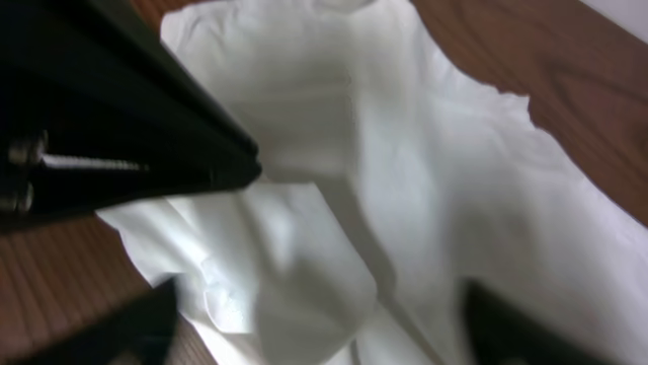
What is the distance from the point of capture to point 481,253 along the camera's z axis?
22.6cm

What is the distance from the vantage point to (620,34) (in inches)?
12.58

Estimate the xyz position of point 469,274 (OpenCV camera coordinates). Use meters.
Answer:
(0.100, 0.063, 0.221)

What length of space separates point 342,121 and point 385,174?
0.054 metres

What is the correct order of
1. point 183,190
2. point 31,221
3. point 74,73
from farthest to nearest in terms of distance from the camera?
point 183,190 > point 31,221 > point 74,73

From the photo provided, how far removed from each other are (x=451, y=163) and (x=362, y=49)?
12.4cm

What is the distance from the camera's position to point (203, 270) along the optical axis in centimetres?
20.1

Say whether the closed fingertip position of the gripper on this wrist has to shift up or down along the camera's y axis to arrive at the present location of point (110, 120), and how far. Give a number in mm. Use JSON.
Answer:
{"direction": "up", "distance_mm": 48}

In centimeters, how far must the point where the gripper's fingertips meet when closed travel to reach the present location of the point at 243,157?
5.0

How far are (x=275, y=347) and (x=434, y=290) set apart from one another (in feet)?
0.351

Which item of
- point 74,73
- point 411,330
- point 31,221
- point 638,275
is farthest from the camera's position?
point 638,275

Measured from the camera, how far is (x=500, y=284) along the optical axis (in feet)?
0.721

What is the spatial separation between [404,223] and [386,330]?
71 millimetres

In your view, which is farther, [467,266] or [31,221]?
[467,266]

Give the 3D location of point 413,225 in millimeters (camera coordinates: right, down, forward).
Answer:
(65, 31, 230)

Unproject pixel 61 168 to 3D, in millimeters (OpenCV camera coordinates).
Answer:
(-74, -3, 93)

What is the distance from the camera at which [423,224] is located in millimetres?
231

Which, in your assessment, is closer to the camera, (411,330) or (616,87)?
(411,330)

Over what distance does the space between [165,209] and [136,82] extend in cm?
15.4

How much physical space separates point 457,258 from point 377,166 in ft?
0.276

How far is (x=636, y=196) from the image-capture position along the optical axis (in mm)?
253

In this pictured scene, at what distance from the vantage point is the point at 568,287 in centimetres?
22.2

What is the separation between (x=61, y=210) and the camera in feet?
0.291

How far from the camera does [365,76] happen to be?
274 mm

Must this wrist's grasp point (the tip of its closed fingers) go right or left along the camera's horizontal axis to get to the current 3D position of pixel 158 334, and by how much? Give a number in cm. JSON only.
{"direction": "left", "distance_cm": 3.8}

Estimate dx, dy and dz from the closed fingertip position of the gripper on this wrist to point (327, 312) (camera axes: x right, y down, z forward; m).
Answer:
(0.004, 0.044, 0.102)

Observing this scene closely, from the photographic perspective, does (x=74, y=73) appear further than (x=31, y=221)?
No
